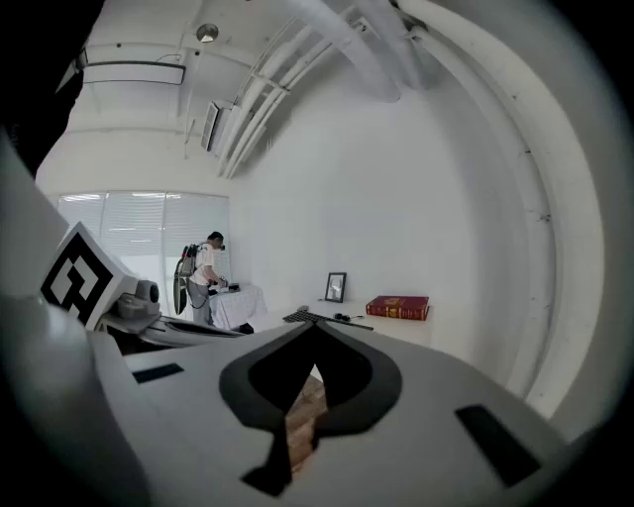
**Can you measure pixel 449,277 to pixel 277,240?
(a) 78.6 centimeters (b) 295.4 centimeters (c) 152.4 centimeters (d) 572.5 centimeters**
(c) 152.4 centimeters

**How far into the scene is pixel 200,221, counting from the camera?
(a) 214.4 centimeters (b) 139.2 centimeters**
(a) 214.4 centimeters

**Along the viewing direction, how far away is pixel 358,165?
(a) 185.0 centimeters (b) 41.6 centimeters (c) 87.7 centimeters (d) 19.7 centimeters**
(c) 87.7 centimeters

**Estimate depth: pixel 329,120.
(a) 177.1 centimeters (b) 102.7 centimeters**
(b) 102.7 centimeters

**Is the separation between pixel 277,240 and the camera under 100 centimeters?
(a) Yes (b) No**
(b) No

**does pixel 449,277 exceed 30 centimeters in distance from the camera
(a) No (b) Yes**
(b) Yes

